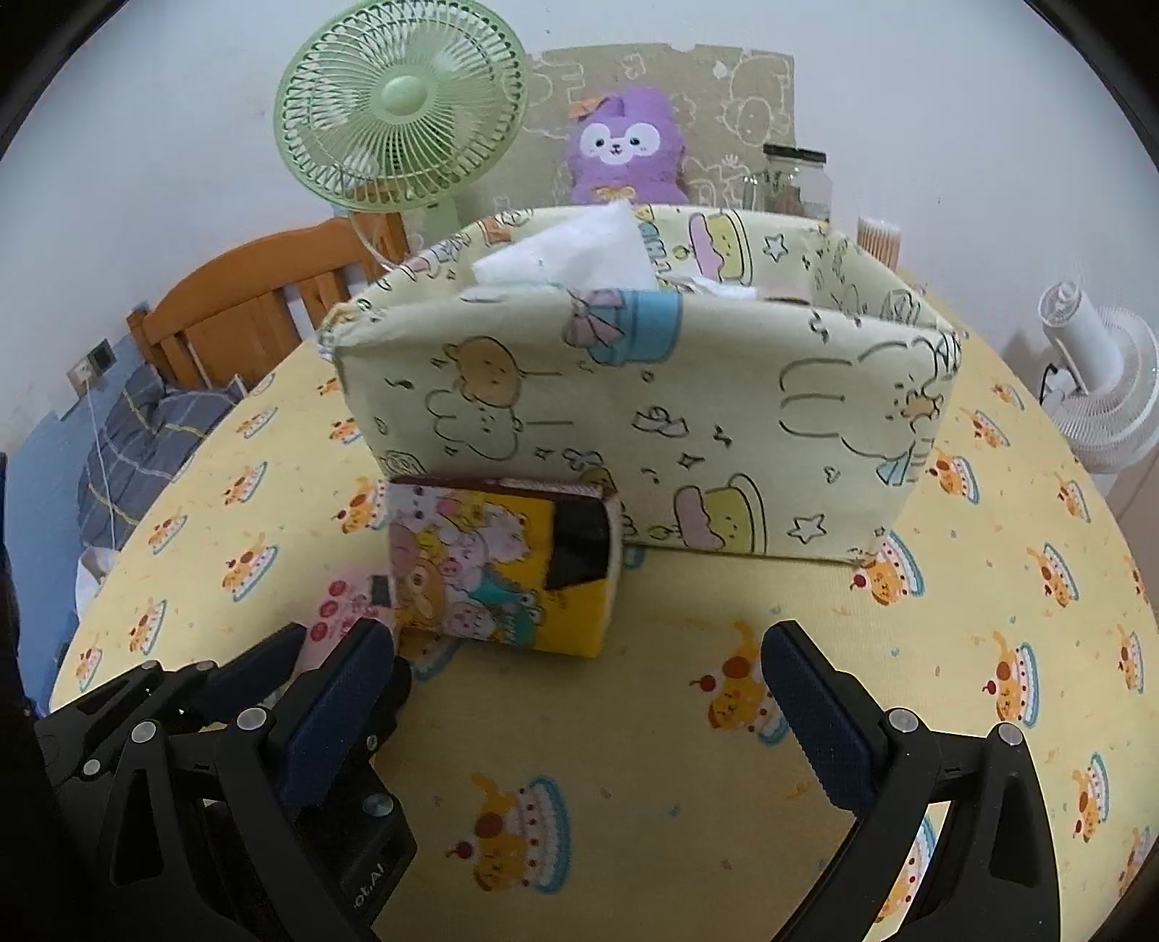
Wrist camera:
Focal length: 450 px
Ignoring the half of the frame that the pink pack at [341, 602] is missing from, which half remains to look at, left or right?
Left
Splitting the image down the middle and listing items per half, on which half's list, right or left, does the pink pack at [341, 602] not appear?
Right
